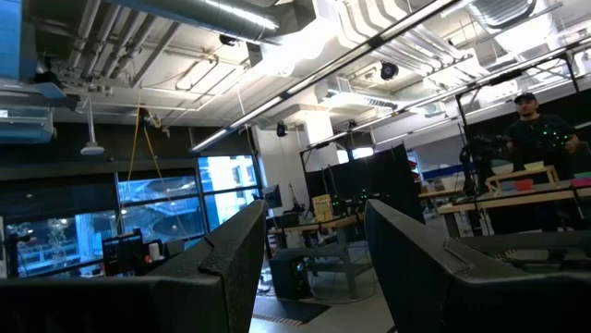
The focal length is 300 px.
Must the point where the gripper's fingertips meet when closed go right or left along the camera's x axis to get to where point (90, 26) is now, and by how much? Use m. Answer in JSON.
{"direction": "left", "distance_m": 1.514}

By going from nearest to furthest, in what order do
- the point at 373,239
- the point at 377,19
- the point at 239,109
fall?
the point at 373,239 < the point at 377,19 < the point at 239,109

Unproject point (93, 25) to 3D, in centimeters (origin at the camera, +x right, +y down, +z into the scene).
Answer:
(-153.3, -107.5, 227.1)

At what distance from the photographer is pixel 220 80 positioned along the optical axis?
3.567m

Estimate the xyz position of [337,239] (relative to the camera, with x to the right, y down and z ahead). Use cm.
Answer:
(50.9, 85.7, 355.0)

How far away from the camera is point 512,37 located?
275.0cm

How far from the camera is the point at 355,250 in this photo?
3572 millimetres

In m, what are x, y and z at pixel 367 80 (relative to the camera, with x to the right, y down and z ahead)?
(1.115, -1.307, 4.549)

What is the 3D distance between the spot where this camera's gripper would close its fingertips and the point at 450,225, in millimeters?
2890

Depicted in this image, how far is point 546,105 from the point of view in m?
2.560

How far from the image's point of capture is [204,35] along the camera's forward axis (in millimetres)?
2968

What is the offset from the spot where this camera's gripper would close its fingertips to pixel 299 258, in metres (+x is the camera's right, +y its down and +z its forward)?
(0.052, 1.073, 3.458)

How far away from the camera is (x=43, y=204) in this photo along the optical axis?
361.0 cm

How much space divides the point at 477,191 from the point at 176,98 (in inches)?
139.61

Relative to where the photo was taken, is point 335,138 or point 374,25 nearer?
point 374,25

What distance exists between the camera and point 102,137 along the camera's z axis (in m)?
4.115

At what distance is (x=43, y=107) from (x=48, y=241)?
168.1cm

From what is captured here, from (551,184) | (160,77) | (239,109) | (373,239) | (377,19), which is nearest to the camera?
(373,239)

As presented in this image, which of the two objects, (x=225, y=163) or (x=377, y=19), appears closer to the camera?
(x=377, y=19)

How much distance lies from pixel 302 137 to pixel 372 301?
307.1 centimetres

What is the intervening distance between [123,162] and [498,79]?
4613 millimetres

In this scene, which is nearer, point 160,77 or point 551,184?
point 551,184

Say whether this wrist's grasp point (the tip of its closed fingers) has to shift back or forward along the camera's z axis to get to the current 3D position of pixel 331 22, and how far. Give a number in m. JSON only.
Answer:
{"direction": "forward", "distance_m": 2.468}

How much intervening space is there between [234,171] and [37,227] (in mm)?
2686

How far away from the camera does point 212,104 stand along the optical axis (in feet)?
14.226

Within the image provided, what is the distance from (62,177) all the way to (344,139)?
411.7 centimetres

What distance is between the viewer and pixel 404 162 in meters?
4.905
